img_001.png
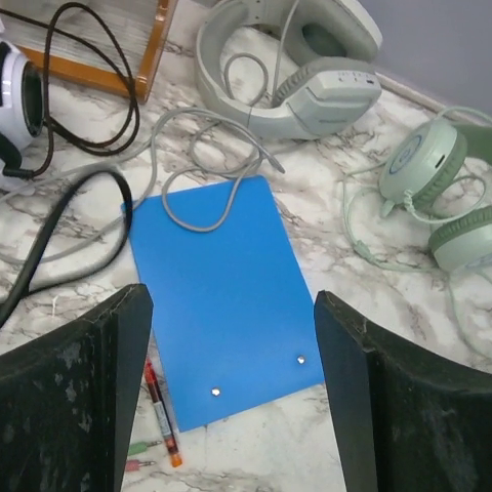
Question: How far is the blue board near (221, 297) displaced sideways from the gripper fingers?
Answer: Left by 1.6 cm.

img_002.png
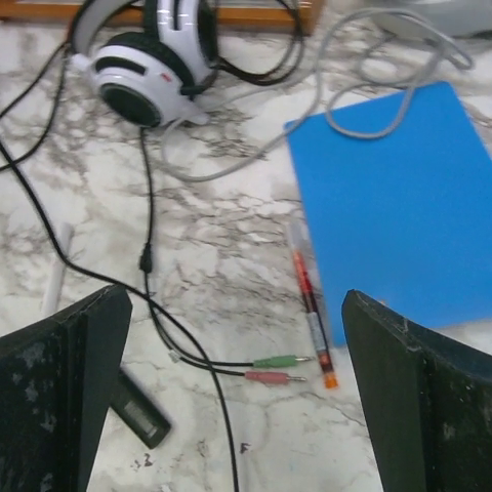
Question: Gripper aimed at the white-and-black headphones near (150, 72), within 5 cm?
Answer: No.

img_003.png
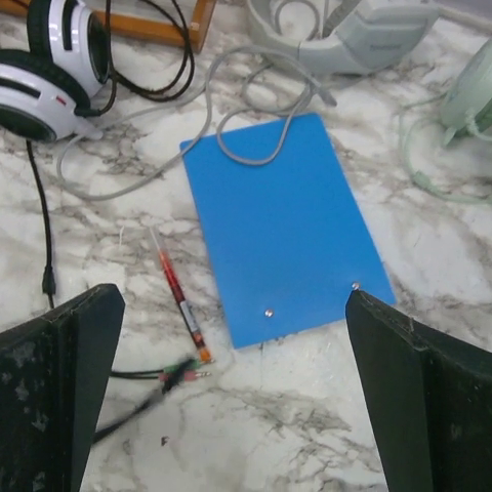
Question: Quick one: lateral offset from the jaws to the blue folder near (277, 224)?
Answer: Right by 3.9 cm.

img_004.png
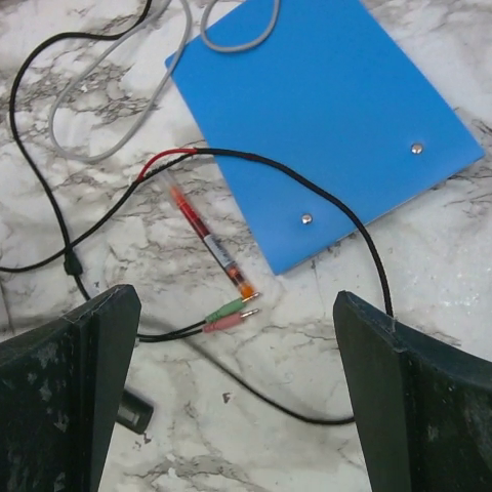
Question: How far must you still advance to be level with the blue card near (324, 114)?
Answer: Approx. 19.0 cm.

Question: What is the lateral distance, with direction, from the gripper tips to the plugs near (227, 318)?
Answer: Left by 0.8 cm.

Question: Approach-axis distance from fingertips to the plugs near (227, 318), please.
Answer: Approx. 7.9 cm.

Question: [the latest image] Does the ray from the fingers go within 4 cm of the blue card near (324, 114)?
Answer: No.

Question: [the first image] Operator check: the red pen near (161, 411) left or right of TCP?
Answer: Left.

